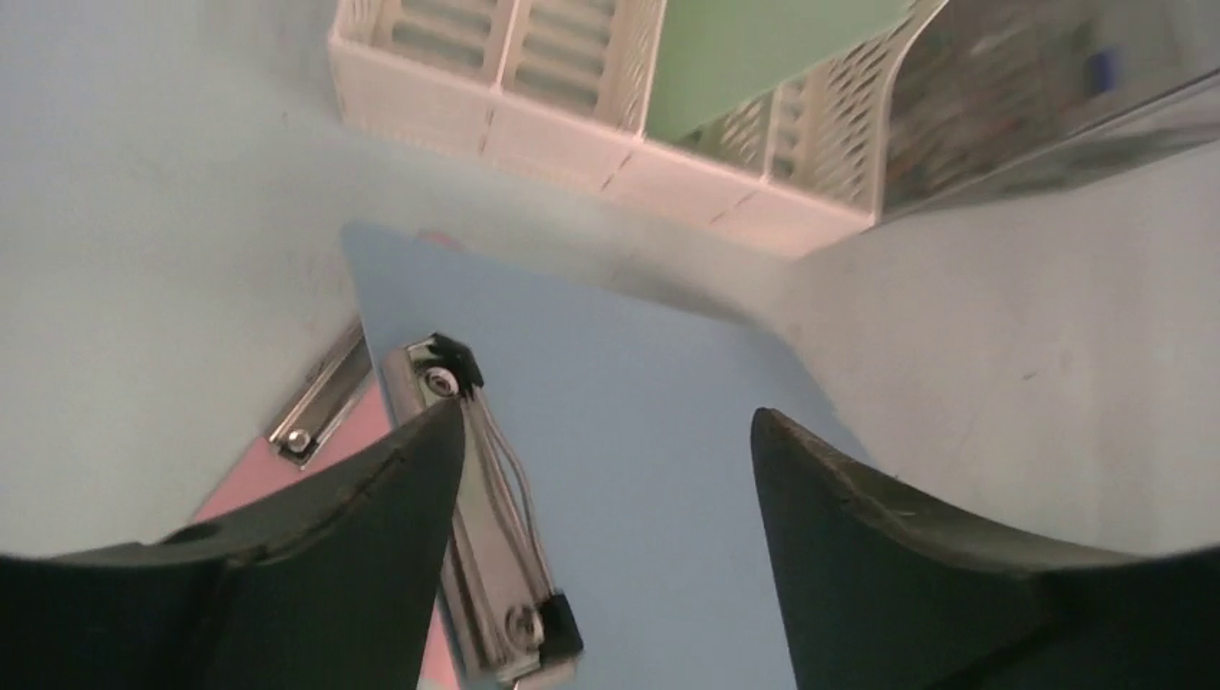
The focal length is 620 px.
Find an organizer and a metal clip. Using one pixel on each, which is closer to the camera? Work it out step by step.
Organizer: pixel (463, 85), depth ≈ 31.6 cm
Metal clip: pixel (315, 413), depth ≈ 35.4 cm
Depths: 31.6 < 35.4
Answer: organizer
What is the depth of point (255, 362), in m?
0.349
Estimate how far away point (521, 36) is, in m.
0.422
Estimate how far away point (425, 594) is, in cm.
11.9
